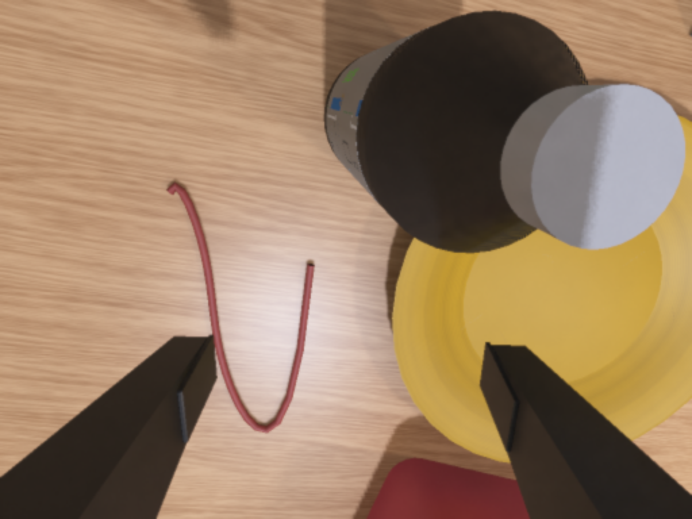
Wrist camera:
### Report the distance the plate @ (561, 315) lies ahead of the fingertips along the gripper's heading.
Around 7.4in

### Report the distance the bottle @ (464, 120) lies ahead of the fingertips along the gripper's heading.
Around 0.5in

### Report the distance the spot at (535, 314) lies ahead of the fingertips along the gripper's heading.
Around 7.3in

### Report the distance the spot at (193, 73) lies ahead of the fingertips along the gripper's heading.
Around 6.4in

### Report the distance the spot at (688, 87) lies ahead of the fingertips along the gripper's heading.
Around 8.1in

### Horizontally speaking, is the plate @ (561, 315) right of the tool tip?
Yes

